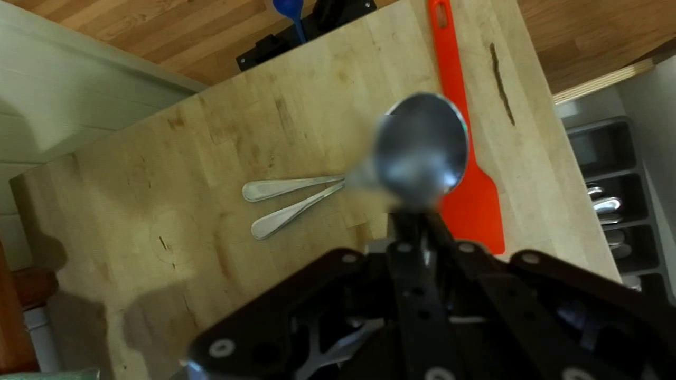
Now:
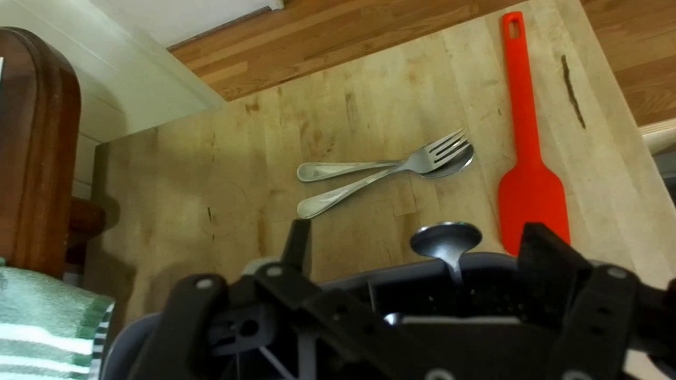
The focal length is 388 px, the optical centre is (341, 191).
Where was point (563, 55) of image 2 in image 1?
[491, 43]
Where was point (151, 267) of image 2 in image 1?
[119, 301]
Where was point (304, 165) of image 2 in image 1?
[249, 184]
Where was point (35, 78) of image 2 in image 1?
out of view
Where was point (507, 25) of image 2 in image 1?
[434, 8]
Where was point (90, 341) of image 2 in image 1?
out of view
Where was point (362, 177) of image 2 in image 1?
[310, 193]
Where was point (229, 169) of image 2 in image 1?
[170, 194]
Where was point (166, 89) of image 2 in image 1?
[61, 67]
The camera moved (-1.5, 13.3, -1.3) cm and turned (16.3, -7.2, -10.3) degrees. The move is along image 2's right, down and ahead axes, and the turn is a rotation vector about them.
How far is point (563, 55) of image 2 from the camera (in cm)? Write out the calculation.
Same point in image 1: (491, 43)
Lens distortion: small
Without the rotation = (491, 43) rotated by (-16.3, 7.2, 10.3) degrees = (555, 187)
Shift in y = 187 − 55 = 132 px
Pixels from centre = 187 − 191 = -4 px
Depth = (focal length × move down − pixels from centre × move ahead) ÷ shift = (388 × 13.3 − (-4) × (-1.3)) ÷ 132 = (5160.4 − 5.2) ÷ 132 = 5155.2 ÷ 132 = 39.1 cm
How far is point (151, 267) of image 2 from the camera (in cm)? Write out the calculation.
Same point in image 1: (119, 301)
Lens distortion: small
Without the rotation = (119, 301) rotated by (-16.3, 7.2, 10.3) degrees = (133, 379)
Shift in y = 379 − 267 = 112 px
Pixels from centre = 379 − 191 = 188 px
Depth = (focal length × move down − pixels from centre × move ahead) ÷ shift = (388 × 13.3 − 188 × (-1.3)) ÷ 112 = (5160.4 − (-244.4)) ÷ 112 = 5404.8 ÷ 112 = 48.3 cm
